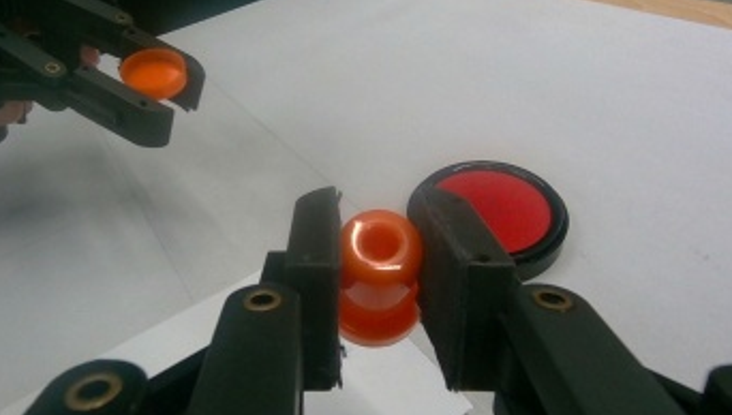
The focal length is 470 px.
pixel (191, 212) or pixel (290, 140) nearer to camera Answer: pixel (191, 212)
What's farther from the viewpoint: pixel (534, 405) or pixel (270, 225)? Answer: pixel (270, 225)
Pixel (523, 341): less than 30 millimeters from camera? Answer: no
From pixel (193, 289), how far is pixel (589, 326), in mm? No need to be exact. Number only. Answer: 181
